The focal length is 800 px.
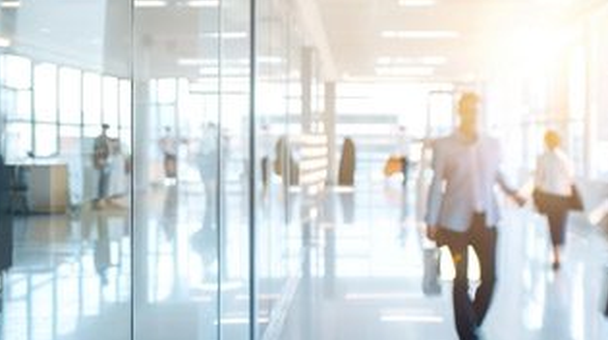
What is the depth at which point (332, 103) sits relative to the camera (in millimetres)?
26756

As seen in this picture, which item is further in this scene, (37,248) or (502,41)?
(502,41)

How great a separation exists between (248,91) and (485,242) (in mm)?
1935

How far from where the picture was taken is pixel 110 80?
3.76m

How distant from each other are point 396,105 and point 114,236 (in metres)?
22.1

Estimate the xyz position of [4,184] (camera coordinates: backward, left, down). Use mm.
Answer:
(-5310, 1943, 91)

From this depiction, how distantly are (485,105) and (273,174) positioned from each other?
23.1m

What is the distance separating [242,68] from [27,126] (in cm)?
213

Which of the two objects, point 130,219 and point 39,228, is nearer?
point 130,219

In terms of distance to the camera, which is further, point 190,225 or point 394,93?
point 394,93

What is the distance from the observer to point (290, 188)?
32.8 ft

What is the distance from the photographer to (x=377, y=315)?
6995mm

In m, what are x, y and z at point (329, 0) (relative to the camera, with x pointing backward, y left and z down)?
(-12.69, -0.41, -2.70)

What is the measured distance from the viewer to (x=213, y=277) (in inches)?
177

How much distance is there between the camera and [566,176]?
9.55 metres

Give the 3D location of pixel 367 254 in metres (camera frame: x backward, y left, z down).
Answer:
(-10.70, -0.86, 1.12)

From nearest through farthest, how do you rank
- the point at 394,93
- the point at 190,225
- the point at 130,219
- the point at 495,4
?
the point at 130,219
the point at 190,225
the point at 495,4
the point at 394,93

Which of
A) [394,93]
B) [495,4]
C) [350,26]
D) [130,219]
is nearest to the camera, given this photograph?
[130,219]

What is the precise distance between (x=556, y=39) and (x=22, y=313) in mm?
12128

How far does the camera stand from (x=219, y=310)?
165 inches

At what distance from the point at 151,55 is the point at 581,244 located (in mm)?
8604

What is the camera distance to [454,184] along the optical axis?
531 centimetres

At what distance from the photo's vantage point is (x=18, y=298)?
9665mm
